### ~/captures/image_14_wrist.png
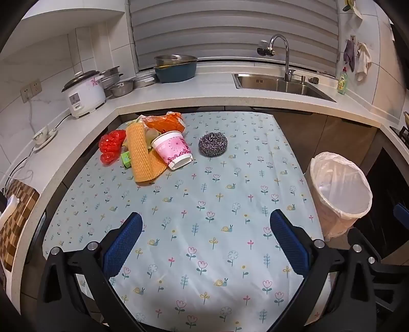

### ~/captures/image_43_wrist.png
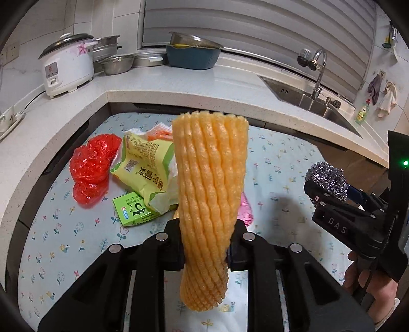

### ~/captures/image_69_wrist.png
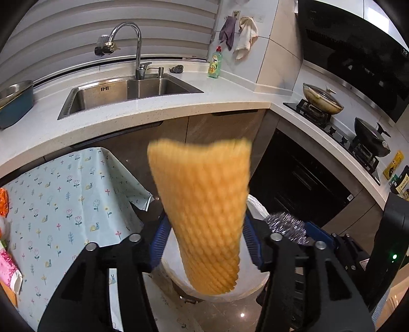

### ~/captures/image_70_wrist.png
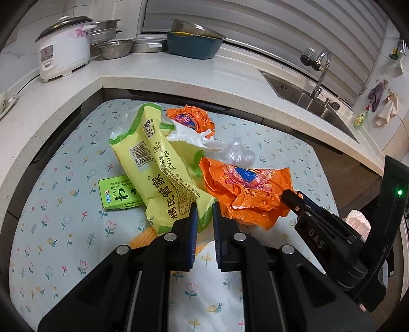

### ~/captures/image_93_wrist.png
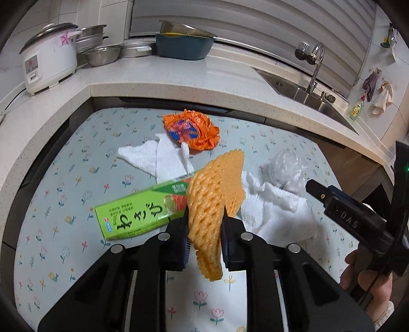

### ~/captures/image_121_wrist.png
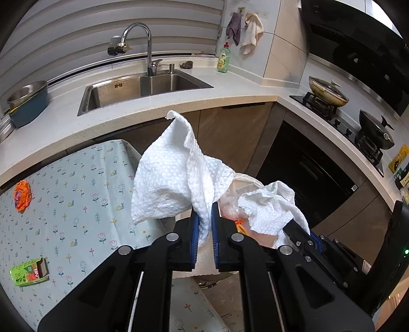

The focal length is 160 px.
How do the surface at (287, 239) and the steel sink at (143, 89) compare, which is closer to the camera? the surface at (287, 239)
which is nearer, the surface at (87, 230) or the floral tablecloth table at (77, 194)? the surface at (87, 230)
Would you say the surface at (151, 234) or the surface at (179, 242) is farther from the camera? the surface at (151, 234)
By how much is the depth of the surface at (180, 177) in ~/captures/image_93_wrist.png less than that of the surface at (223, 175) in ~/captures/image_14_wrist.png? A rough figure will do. 129 millimetres
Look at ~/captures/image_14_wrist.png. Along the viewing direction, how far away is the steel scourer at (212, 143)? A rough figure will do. ~393 millimetres
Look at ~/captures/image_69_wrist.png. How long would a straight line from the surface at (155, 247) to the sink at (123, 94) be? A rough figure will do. ~886 millimetres
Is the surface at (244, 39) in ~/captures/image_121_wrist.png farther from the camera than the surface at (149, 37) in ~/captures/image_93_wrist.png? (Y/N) Y
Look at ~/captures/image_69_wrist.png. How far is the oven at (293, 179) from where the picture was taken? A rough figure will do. ~800 millimetres
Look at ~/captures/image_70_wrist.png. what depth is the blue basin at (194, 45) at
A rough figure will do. ~505 millimetres
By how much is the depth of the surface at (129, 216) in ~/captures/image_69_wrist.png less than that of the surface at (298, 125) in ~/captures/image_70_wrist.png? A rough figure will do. 108 millimetres
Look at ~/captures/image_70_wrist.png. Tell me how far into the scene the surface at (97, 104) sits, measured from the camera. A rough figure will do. ~367 millimetres
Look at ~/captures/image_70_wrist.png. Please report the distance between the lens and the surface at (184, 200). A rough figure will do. ~136 millimetres
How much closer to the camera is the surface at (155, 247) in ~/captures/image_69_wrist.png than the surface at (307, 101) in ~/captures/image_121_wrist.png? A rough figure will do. 723 millimetres
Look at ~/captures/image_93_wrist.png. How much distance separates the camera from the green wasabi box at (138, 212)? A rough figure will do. ~167 millimetres
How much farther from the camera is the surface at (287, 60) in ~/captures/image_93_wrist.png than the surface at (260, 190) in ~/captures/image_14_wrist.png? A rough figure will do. 412 millimetres
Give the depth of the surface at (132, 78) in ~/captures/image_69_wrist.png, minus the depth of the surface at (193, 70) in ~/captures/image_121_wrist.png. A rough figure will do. -169 millimetres
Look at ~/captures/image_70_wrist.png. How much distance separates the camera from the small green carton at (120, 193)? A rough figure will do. ~190 millimetres
